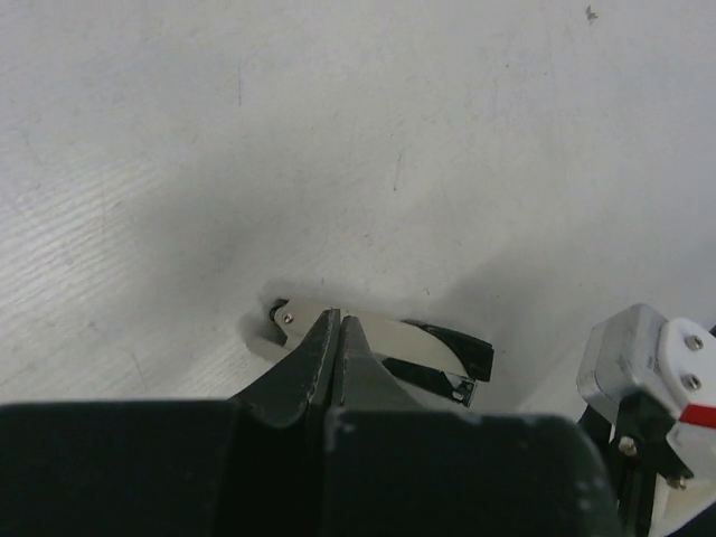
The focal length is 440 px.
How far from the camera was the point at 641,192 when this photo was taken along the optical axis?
35.8cm

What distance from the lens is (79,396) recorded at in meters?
0.205

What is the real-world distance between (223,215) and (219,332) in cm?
6.1

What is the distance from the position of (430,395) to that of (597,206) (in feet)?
0.662

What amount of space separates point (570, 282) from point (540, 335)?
0.154 feet

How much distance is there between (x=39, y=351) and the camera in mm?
196

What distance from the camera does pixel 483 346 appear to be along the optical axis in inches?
10.74

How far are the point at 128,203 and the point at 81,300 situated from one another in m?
0.050

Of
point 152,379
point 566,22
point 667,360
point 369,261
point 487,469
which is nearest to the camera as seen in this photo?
point 487,469

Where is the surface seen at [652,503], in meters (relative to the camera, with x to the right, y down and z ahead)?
(0.106, 0.082, 0.156)

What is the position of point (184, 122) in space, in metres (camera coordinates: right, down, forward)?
(-0.083, -0.073, 0.212)

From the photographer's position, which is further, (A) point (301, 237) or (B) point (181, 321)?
(A) point (301, 237)

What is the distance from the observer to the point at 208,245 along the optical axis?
0.222m

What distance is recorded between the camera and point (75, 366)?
0.203 meters

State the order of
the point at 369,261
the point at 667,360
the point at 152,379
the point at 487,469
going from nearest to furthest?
the point at 487,469, the point at 667,360, the point at 152,379, the point at 369,261

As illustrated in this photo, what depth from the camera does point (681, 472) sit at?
14.4cm

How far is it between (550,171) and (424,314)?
142mm

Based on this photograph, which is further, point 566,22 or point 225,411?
point 566,22

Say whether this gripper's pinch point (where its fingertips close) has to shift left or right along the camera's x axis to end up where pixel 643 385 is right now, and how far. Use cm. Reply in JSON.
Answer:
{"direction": "right", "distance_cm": 9.8}

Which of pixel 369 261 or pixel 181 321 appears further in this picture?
pixel 369 261

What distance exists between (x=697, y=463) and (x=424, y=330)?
0.140 meters

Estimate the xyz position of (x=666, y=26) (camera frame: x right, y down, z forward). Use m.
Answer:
(0.249, -0.198, 0.349)

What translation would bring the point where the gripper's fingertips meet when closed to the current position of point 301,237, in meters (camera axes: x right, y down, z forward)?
(-0.025, -0.037, 0.093)

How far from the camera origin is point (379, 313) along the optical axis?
26.7 centimetres

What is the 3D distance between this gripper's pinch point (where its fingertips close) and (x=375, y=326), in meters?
0.100

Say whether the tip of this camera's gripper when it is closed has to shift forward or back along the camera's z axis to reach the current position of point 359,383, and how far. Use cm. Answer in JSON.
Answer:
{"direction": "back", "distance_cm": 6.3}

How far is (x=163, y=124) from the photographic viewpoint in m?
0.208
